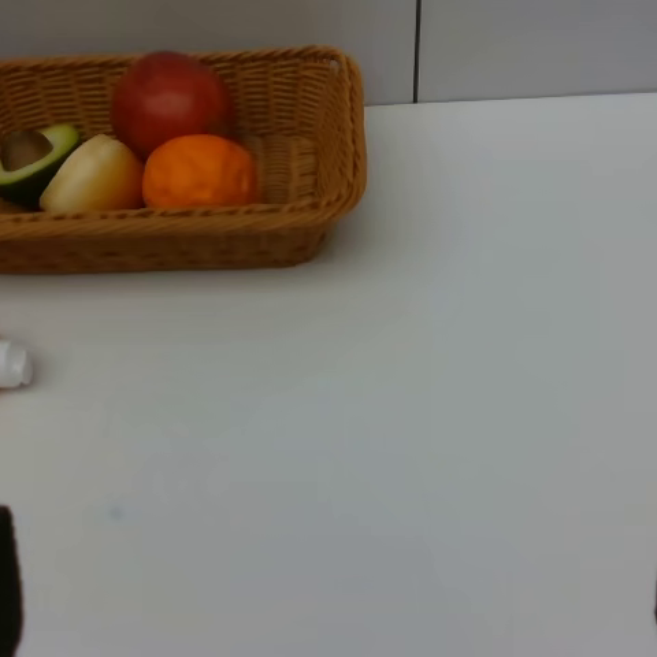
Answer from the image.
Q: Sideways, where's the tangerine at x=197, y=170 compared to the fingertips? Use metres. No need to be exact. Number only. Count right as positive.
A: -0.07
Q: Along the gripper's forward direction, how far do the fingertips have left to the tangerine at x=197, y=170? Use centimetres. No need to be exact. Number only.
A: 40
